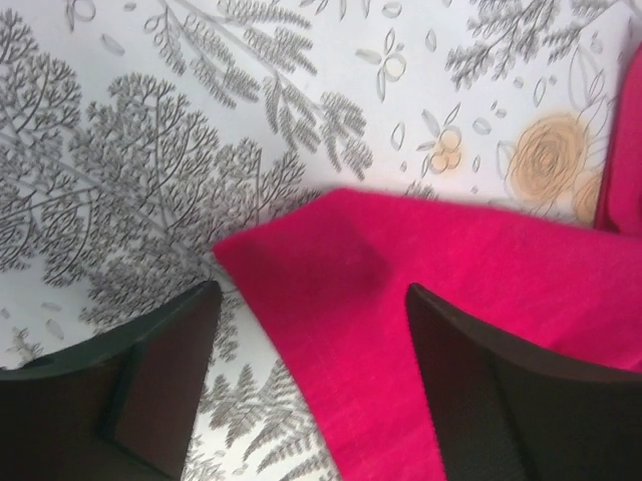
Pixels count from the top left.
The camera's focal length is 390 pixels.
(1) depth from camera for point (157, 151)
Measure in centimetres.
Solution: around 12.7 cm
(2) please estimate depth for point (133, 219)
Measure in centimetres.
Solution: around 13.4 cm
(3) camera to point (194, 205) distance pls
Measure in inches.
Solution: around 5.4 in
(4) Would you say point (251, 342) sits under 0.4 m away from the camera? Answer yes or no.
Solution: yes
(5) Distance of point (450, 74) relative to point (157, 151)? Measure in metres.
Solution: around 0.107 m
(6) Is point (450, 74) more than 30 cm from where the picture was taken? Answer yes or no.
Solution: no
